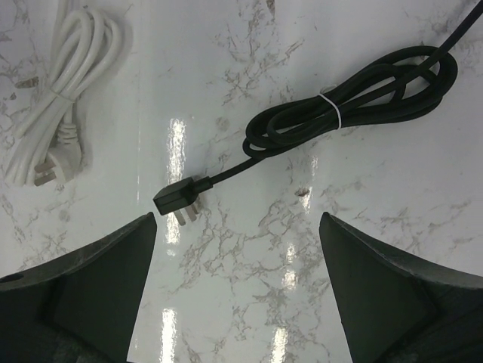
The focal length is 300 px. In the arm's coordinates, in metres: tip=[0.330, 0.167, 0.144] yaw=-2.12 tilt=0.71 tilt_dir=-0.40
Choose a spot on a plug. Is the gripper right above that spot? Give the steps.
Plug: at (178, 196)
Going straight down, the gripper lands at: (255, 181)
Gap right in the picture ≈ -0.064 m
Gap up in the picture ≈ -0.007 m
Picture right, in the arm's axes = (cos(yaw), sin(yaw)) = (cos(-2.12), sin(-2.12)) = (-0.522, -0.853)
Picture up, in the arm's axes = (-sin(yaw), cos(yaw)) = (0.853, -0.522)
Move = gap right × picture right + gap up × picture up = -0.064 × (-0.522, -0.853) + (-0.007) × (0.853, -0.522) = (0.027, 0.058) m
Target = tip + move = (0.330, 0.167) + (0.027, 0.058) = (0.357, 0.225) m
Length of the move = √(0.027² + 0.058²) = 0.064 m
Lined up (within 0.02 m)? 0.064 ≥ 0.02, so no
